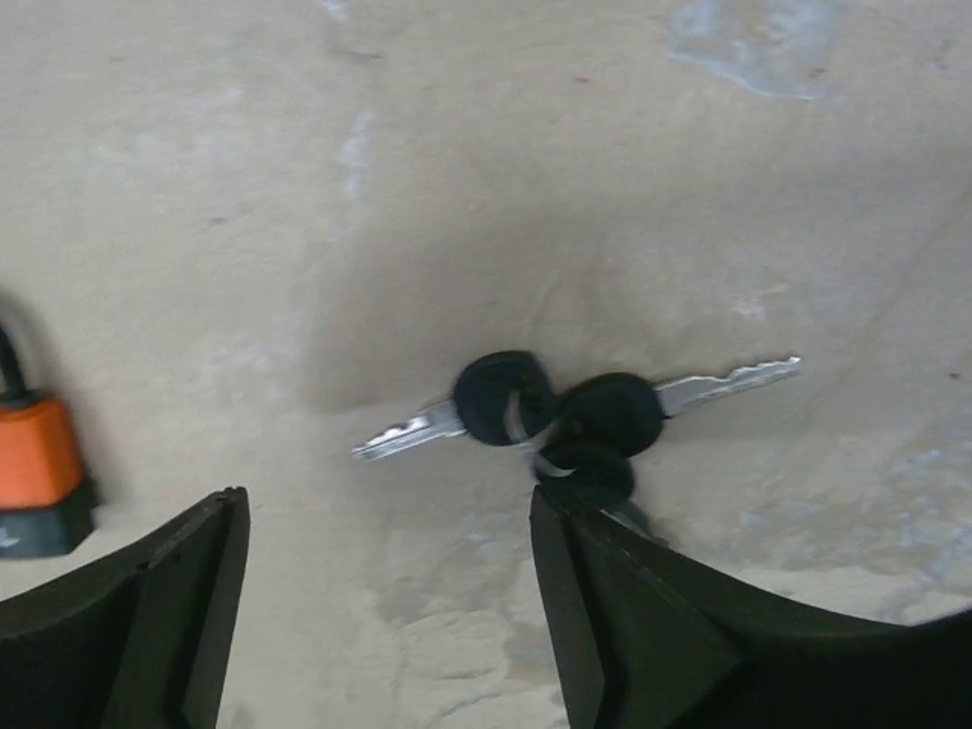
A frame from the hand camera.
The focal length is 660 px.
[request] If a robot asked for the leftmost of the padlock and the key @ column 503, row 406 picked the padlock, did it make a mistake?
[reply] no
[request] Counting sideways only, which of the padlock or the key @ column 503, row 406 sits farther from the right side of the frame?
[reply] the padlock
